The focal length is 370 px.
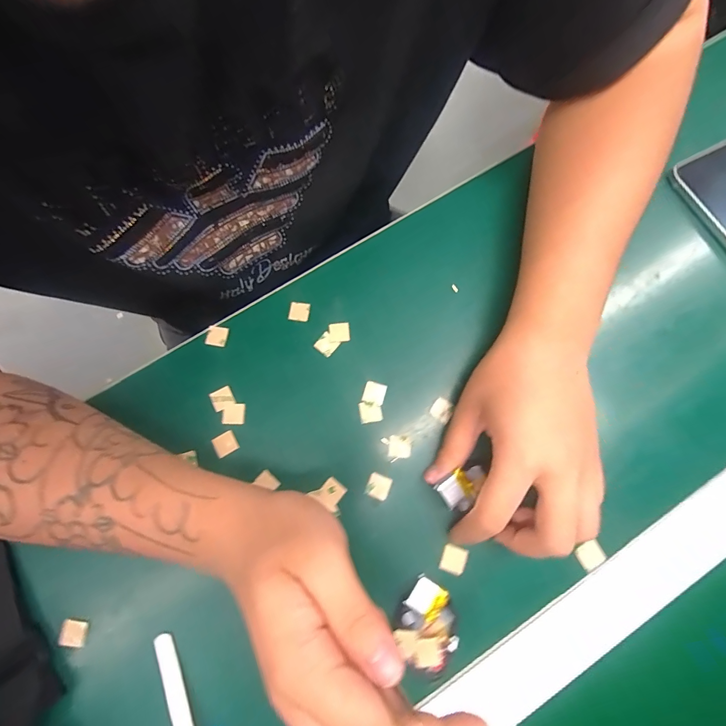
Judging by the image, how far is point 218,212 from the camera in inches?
9.91

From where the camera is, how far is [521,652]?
23.8cm

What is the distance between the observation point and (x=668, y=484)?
0.268 meters

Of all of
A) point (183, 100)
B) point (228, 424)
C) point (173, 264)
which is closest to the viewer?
point (183, 100)

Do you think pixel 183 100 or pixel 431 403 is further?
pixel 431 403

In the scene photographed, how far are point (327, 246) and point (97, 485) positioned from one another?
9.07 inches

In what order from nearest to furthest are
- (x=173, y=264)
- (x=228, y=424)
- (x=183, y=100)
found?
(x=183, y=100) → (x=173, y=264) → (x=228, y=424)

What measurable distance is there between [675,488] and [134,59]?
394 mm

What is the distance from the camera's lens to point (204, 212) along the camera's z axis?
247 mm

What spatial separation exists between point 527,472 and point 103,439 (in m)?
0.250

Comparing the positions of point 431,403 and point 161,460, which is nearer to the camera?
point 161,460

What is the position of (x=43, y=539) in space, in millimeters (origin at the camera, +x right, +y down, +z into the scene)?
(-179, 99, 207)

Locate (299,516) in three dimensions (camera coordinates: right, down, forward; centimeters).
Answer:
(-3.2, 7.6, 18.4)

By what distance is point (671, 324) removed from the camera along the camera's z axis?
0.292 meters

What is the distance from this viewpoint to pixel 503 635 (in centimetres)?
24.5

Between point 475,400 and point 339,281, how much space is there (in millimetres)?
143

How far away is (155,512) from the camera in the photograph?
0.654ft

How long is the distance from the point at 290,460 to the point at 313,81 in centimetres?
23.1

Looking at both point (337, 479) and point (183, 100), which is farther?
point (337, 479)

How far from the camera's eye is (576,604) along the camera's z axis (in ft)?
0.806

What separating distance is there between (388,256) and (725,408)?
284 millimetres

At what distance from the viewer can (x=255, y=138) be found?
0.206 metres

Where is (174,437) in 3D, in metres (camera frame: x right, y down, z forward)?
(-0.138, 0.054, 0.272)
